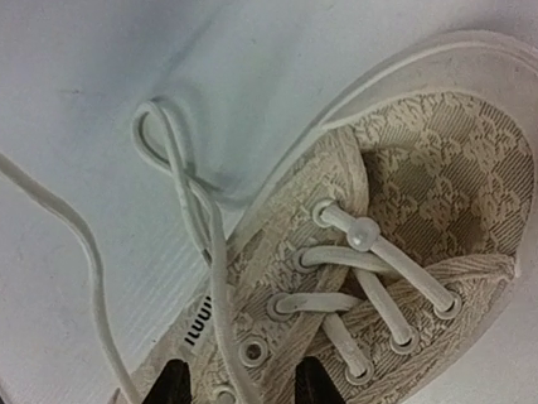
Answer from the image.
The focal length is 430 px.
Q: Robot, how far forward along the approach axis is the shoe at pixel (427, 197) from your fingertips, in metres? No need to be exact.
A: 0.05 metres
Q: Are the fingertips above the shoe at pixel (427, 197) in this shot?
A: no
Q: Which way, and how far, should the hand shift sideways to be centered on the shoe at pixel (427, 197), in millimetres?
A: 58 millimetres to the right
